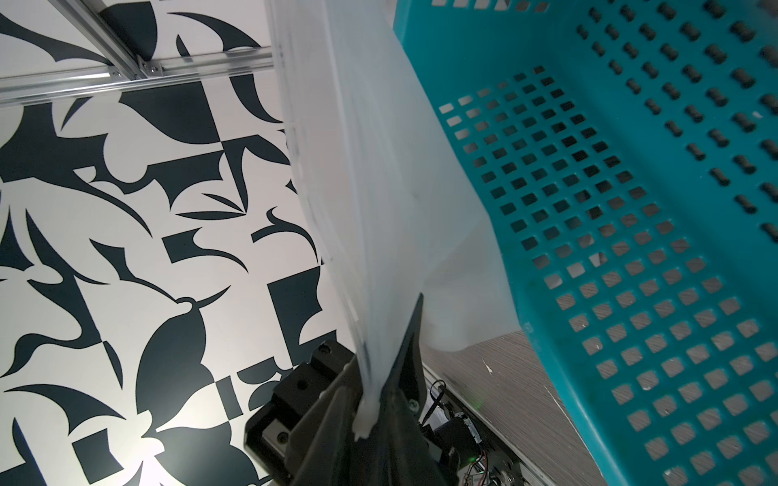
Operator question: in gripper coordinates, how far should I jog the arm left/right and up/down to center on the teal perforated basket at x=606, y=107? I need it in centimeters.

14.1 cm to the right; 8.4 cm up

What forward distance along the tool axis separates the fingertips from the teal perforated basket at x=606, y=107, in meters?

0.123 m

